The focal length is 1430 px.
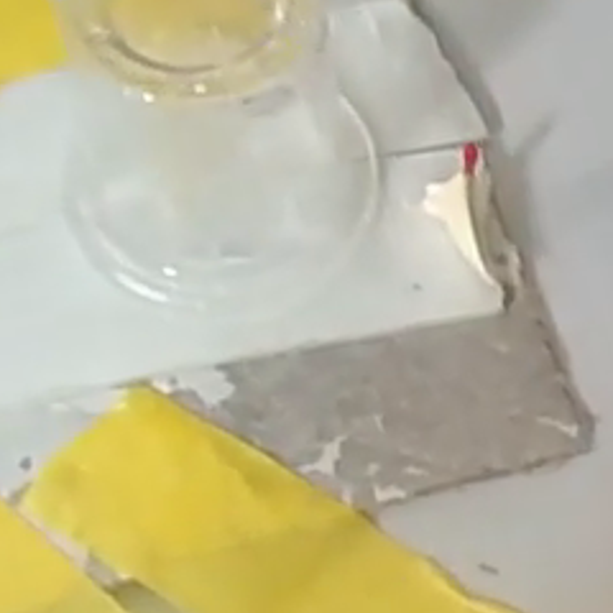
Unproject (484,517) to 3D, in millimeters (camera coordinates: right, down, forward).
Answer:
(20, 24, 161)

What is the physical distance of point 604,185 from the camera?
181 millimetres

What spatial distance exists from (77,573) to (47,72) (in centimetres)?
6.7

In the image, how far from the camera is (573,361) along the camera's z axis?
16.9 cm

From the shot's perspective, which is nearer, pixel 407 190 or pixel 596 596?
pixel 596 596

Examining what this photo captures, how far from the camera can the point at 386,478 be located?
6.31 inches

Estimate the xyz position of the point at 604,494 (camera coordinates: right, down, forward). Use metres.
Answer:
(0.034, 0.021, 0.161)

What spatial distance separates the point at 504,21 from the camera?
0.639 feet

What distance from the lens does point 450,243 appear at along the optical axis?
0.17m

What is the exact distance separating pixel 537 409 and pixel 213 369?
0.124 feet

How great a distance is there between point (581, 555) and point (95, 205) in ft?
0.23

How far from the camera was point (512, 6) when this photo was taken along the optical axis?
7.70 inches

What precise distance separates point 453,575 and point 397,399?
0.83 inches

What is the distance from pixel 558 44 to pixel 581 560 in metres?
0.07

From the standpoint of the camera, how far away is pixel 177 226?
0.17 m

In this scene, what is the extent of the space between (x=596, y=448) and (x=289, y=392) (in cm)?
3.6

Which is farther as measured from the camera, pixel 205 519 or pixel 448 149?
pixel 448 149

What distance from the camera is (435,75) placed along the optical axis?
0.606 feet

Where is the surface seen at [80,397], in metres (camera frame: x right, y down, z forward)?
(-0.026, 0.010, 0.166)

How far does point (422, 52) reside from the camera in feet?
0.61
